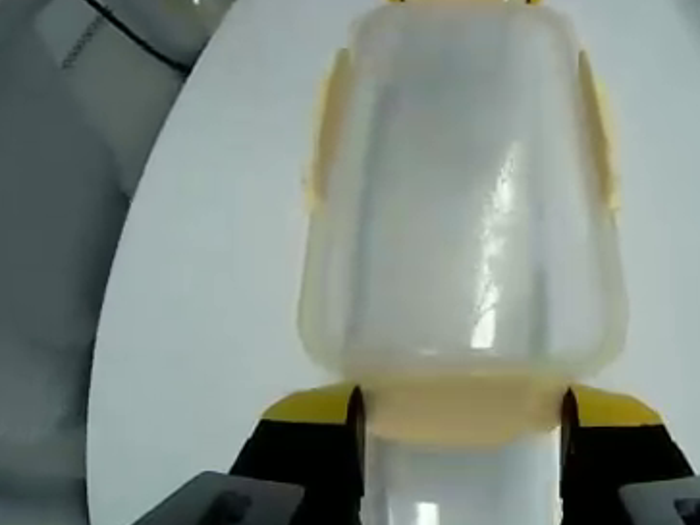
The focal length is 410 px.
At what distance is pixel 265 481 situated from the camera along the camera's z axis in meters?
0.074

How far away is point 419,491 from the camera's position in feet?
0.646

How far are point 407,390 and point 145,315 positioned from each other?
207mm

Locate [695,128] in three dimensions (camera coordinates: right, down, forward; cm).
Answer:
(26.9, -10.2, 22.5)

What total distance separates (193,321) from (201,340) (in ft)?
0.044

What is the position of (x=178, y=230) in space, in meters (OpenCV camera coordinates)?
(-0.121, -0.018, 0.268)

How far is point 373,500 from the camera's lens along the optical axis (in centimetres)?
19.9

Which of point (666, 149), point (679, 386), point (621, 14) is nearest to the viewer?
point (679, 386)

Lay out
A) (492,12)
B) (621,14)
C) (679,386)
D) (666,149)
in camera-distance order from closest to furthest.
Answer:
(492,12) → (679,386) → (666,149) → (621,14)

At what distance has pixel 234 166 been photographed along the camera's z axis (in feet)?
0.905

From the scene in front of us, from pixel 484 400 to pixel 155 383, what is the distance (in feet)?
0.704

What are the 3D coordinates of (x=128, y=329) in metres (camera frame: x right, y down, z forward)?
(-0.157, 0.049, 0.253)

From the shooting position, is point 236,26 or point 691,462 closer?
point 691,462

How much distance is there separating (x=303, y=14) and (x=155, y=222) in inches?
8.57

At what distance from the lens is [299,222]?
10.01 inches

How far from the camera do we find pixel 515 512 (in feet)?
0.600

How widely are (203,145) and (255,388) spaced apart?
0.176 metres

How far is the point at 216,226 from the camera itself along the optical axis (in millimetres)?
264

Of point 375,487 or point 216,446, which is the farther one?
point 216,446

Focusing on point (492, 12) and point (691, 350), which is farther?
point (691, 350)

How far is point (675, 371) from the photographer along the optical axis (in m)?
0.184

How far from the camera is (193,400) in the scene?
0.232m
